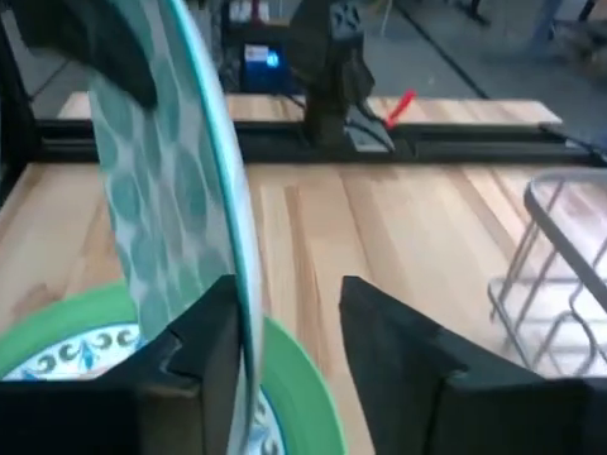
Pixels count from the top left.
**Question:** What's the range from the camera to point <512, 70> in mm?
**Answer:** 3103 mm

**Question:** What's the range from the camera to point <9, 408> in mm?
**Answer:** 32 mm

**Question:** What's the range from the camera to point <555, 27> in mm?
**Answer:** 3601 mm

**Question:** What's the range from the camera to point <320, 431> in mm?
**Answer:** 249 mm

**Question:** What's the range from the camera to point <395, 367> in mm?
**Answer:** 76 mm

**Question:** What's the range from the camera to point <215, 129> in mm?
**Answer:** 90 mm

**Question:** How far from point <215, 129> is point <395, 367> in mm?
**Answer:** 61 mm

